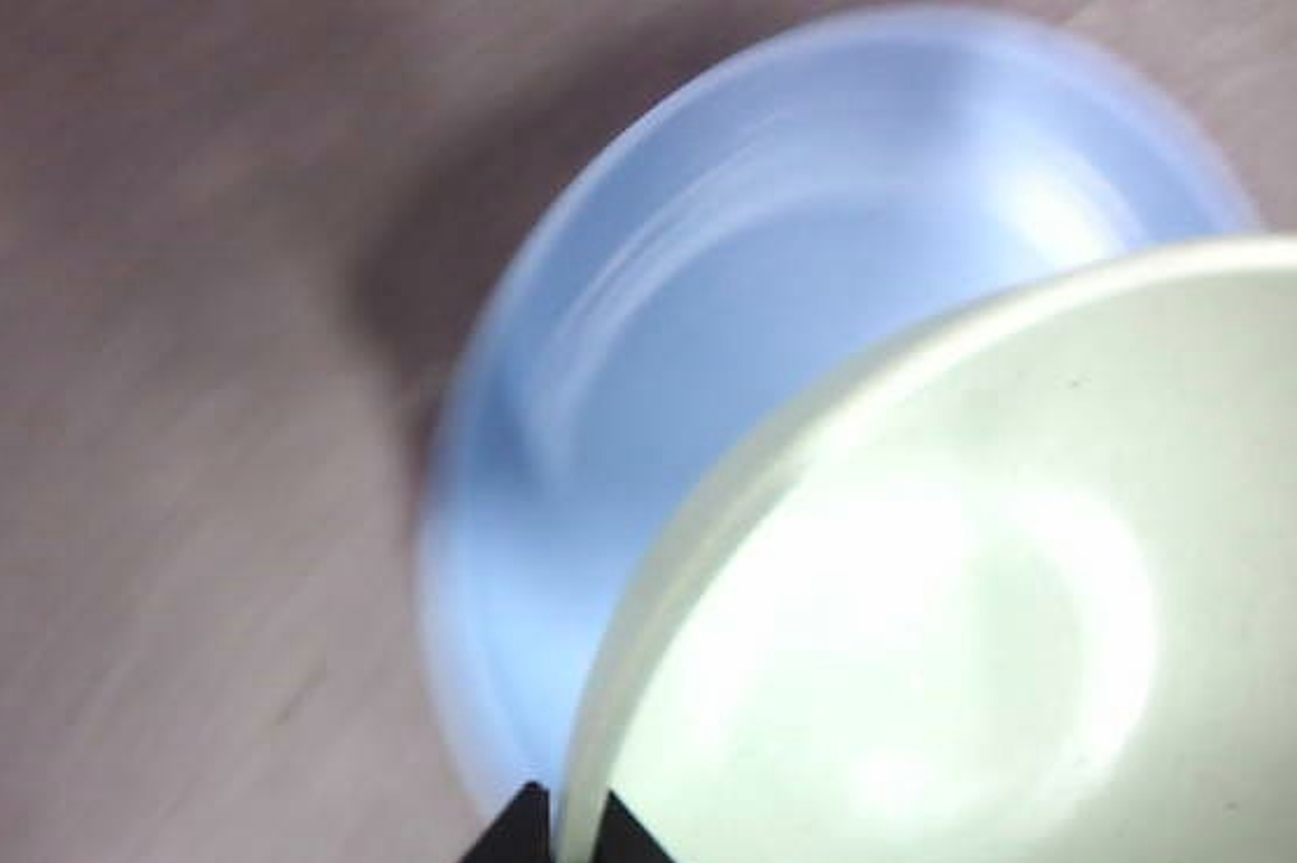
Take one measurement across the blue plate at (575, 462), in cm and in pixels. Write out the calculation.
Actual size ≈ 20.2 cm
Edge pixels: (420, 596), (1101, 51)
Apparent size = √((1101 − 420)² + (596 − 51)²) = 872 px
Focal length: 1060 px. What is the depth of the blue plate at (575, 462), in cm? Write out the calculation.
Distance from the camera = focal length × actual size / apparent size = 1060 × 20.2 / 872 = 24.6 cm
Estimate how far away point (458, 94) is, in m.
0.22
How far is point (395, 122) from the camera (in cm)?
21.7
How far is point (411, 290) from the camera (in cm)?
22.3
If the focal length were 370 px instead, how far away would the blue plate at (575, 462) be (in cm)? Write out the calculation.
Distance from the camera = focal length × actual size / apparent size = 370 × 20.2 / 872 = 8.6 cm
